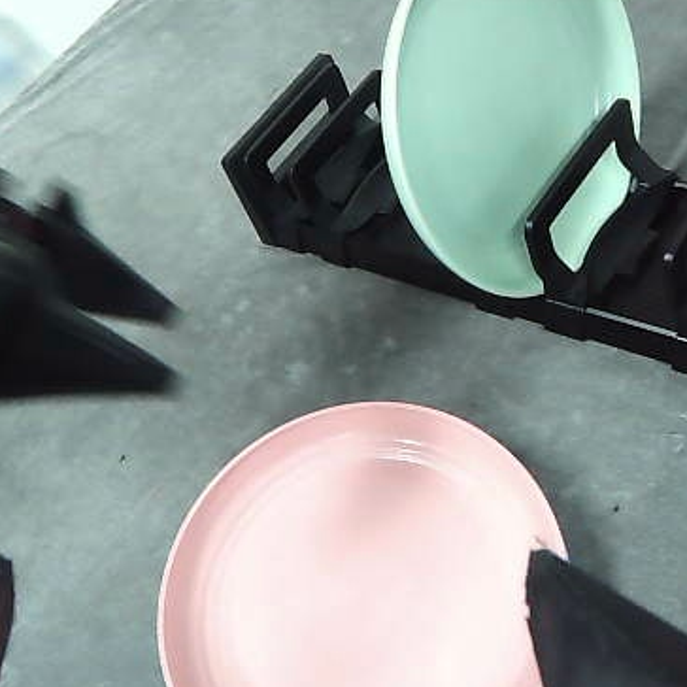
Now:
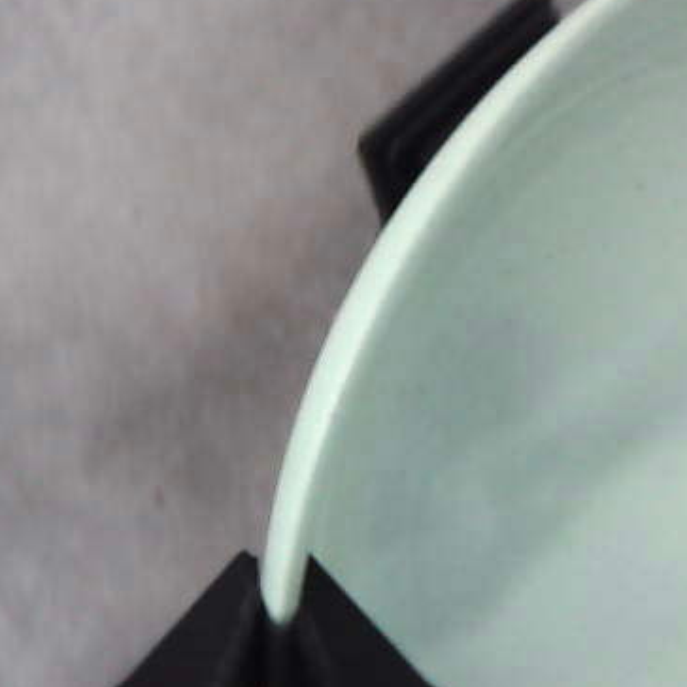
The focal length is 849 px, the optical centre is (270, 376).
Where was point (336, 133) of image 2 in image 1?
[224, 203]
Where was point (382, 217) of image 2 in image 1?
[261, 232]
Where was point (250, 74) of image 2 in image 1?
[158, 192]
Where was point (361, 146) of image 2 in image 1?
[226, 164]
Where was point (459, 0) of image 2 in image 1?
hidden
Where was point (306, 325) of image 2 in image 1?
[220, 315]
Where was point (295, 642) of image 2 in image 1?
on the gripper
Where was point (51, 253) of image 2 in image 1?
hidden
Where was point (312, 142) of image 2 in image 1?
[207, 214]
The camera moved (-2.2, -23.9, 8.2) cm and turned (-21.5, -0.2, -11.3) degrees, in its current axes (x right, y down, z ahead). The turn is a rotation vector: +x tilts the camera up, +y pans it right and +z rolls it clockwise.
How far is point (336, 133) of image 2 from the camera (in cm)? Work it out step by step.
In image 1: (224, 203)
Lens distortion: small
Without the rotation = (224, 203) rotated by (21.5, 0.2, 11.3) degrees = (295, -180)
Shift in y = -180 − 133 = -313 px
Pixels from centre = -180 − 376 = -556 px
Depth = (focal length × move down − pixels from centre × move ahead) ÷ shift = (849 × (-23.9) − (-556) × 8.2) ÷ (-313) = (-20291.1 − (-4559.2)) ÷ (-313) = -15731.9 ÷ (-313) = 50.3 cm
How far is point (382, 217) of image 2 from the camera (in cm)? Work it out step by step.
In image 1: (261, 232)
Lens distortion: small
Without the rotation = (261, 232) rotated by (21.5, 0.2, 11.3) degrees = (330, -133)
Shift in y = -133 − 217 = -350 px
Pixels from centre = -133 − 376 = -509 px
Depth = (focal length × move down − pixels from centre × move ahead) ÷ shift = (849 × (-23.9) − (-509) × 8.2) ÷ (-350) = (-20291.1 − (-4173.8)) ÷ (-350) = -16117.3 ÷ (-350) = 46.0 cm
